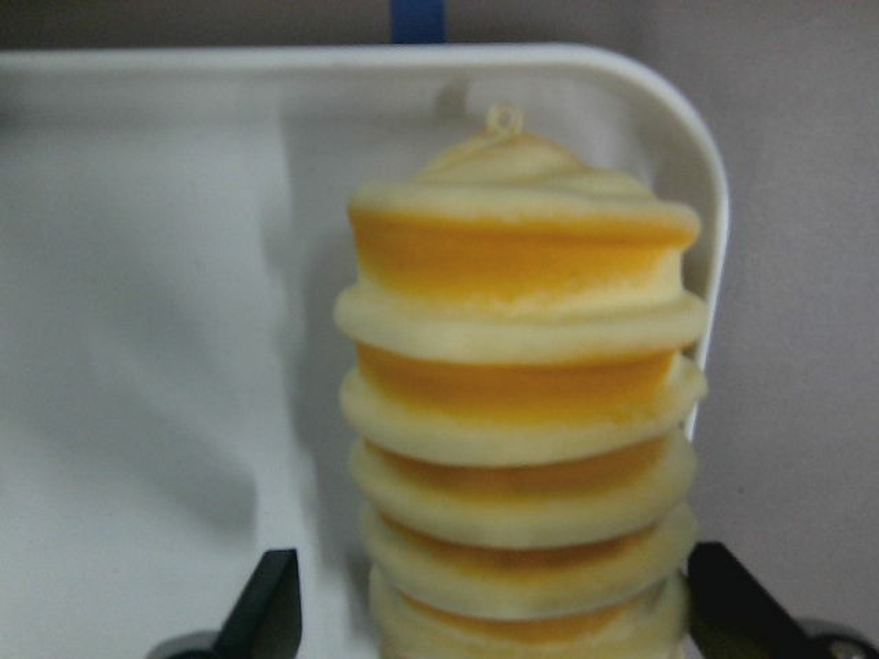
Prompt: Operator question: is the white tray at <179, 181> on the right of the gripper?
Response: no

